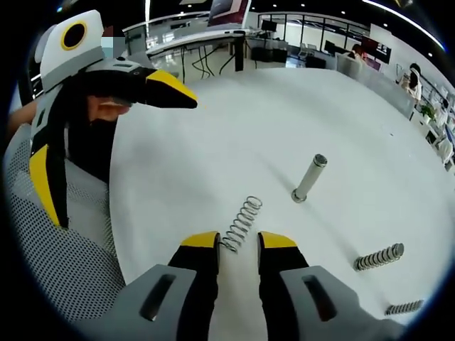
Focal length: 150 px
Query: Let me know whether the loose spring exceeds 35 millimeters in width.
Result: no
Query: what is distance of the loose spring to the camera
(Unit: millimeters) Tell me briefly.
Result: From the viewpoint of this photo, the loose spring is 129 millimeters away.
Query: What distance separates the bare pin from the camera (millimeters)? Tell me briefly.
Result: From the lens, the bare pin is about 114 millimeters away.
